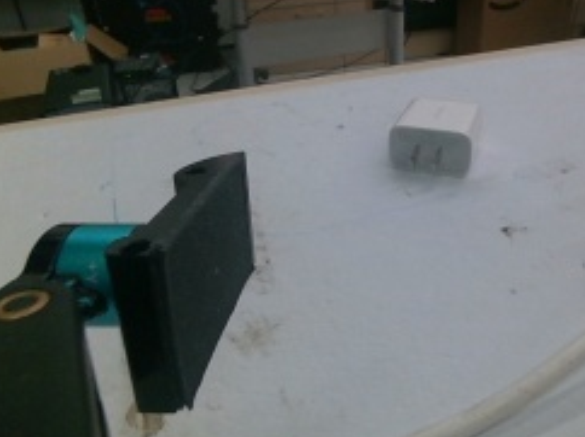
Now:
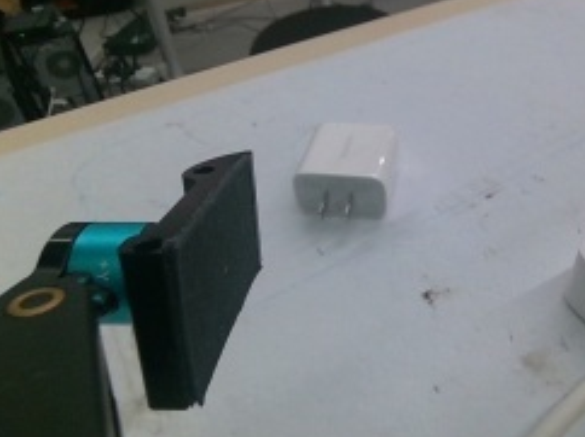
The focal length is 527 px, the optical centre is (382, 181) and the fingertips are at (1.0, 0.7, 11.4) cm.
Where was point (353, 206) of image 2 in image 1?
[439, 164]
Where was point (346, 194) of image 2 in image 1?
[436, 149]
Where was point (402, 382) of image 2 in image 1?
[480, 284]
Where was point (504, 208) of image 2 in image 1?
[578, 181]
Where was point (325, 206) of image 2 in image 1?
[413, 161]
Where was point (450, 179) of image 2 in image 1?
[529, 157]
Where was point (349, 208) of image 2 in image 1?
[435, 166]
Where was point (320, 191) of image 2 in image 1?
[411, 146]
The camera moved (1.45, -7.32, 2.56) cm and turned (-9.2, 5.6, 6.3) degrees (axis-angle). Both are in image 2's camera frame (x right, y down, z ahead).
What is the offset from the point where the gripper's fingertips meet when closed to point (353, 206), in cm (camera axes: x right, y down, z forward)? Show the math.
Match in image 1: (439, 164)
Lens distortion: small
With the camera's turn undone = (439, 164) rotated by (9.2, -5.6, -6.3) degrees = (381, 75)
Parallax in y = 75 - 206 = -131 px
Pixels from centre = 75 - 181 = -106 px
Depth = (focal length * move down - pixels from centre * move ahead) / parallax = (527 * (-7.32) - (-106) * 2.56) / (-131) = (-3857.64 - (-271.36)) / (-131) = -3586.28 / (-131) = 27.4 cm
Right of the camera = (x - centre x) * depth / focal length = (353 - 382) * 27.4 / 527 = -1.5 cm
Down from the camera = (y - centre y) * depth / focal length = (206 - 181) * 27.4 / 527 = 1.3 cm
Offset = (right, down, depth) - fingertips = (-1.5, 1.3, 27.4) - (1.0, 0.7, 11.4) = (-2.5, 0.6, 16.0) cm
Between the fingers? no
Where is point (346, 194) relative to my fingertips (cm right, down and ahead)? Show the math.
Match in image 1: (436, 149)
Lens distortion: small
With the camera's turn undone = (436, 149) rotated by (9.2, -5.6, -6.3) degrees = (376, 60)
Parallax in y = 60 - 194 = -134 px
Pixels from centre = 60 - 181 = -121 px
Depth = (focal length * move down - pixels from centre * move ahead) / parallax = (527 * (-7.32) - (-121) * 2.56) / (-134) = (-3857.64 - (-309.76)) / (-134) = -3547.88 / (-134) = 26.5 cm
Right of the camera = (x - centre x) * depth / focal length = (346 - 382) * 26.5 / 527 = -1.8 cm
Down from the camera = (y - centre y) * depth / focal length = (194 - 181) * 26.5 / 527 = 0.7 cm
Offset = (right, down, depth) - fingertips = (-1.8, 0.7, 26.5) - (1.0, 0.7, 11.4) = (-2.8, 0.0, 15.1) cm
Between the fingers? no
